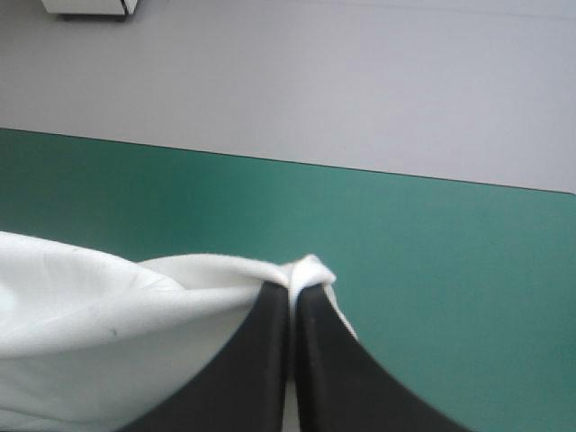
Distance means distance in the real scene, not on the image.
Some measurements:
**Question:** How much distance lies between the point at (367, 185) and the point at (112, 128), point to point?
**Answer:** 370 mm

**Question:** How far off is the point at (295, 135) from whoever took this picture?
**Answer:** 628 mm

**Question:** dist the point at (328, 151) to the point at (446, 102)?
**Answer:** 196 mm

